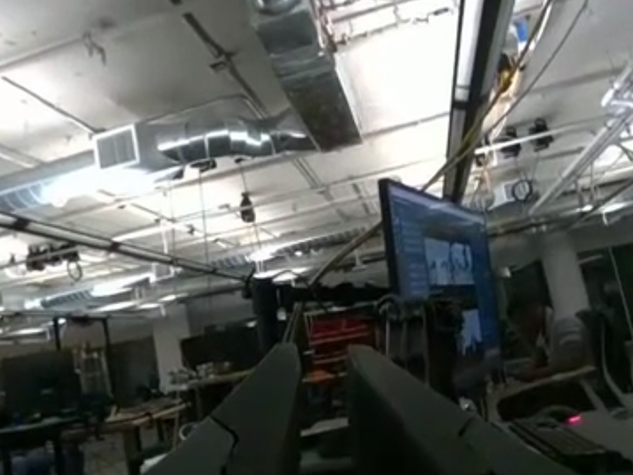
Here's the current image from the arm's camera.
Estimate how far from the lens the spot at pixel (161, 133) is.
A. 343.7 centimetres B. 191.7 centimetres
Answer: A
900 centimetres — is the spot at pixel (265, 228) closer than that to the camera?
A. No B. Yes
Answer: B
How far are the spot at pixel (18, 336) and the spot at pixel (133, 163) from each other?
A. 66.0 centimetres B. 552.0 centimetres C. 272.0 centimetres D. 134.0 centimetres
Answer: C
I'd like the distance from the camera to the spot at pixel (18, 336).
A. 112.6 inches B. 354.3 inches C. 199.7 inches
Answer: C
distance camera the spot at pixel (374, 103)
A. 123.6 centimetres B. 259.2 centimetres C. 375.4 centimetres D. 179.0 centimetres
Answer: C
